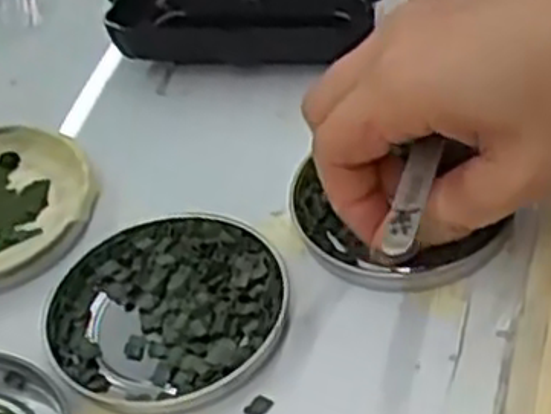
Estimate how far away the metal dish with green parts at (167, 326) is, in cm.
33.1
